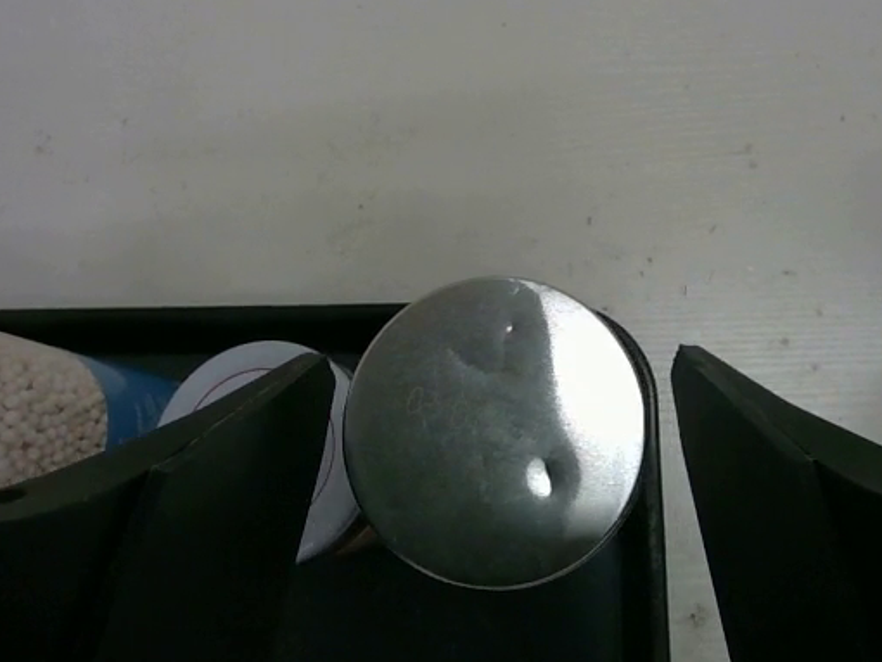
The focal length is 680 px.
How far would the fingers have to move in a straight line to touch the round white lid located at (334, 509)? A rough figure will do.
0.07 m
